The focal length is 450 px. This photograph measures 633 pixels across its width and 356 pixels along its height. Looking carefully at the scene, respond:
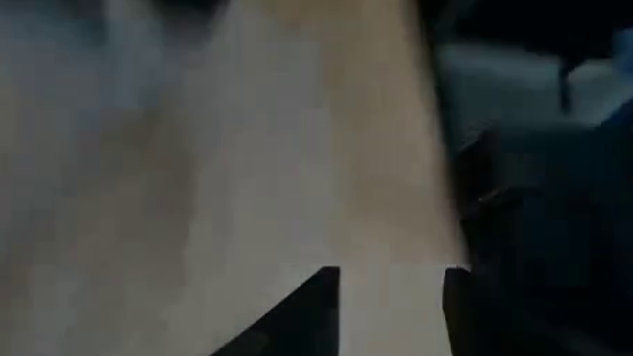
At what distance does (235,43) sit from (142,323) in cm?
21.6

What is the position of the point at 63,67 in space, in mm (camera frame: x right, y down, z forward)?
(-156, -68, 294)

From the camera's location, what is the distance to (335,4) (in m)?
0.406

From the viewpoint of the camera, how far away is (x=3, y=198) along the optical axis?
23.7 centimetres

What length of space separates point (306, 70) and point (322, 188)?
10.8cm

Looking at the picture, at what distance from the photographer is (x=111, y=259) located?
234 millimetres

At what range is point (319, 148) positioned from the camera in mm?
318

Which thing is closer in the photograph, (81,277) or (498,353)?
(498,353)

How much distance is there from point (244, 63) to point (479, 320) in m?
0.296

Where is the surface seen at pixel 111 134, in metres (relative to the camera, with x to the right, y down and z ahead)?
(-0.120, -0.025, 0.277)

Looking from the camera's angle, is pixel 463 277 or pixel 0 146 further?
pixel 0 146

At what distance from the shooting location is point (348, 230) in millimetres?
285

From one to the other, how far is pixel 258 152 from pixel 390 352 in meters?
0.150

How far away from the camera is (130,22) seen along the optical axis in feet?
1.082

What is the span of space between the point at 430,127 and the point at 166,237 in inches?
8.66

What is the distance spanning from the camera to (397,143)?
1.122 feet

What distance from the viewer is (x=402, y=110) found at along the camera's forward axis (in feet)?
1.194

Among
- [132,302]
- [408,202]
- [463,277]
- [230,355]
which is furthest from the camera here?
[408,202]

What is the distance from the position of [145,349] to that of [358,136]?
0.199m

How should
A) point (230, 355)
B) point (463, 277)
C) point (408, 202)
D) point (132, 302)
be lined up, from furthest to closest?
1. point (408, 202)
2. point (132, 302)
3. point (463, 277)
4. point (230, 355)

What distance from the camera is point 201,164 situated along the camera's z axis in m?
0.283

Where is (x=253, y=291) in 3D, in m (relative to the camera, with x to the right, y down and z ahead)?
(-0.034, 0.062, 0.245)

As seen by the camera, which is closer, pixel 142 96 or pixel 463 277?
pixel 463 277
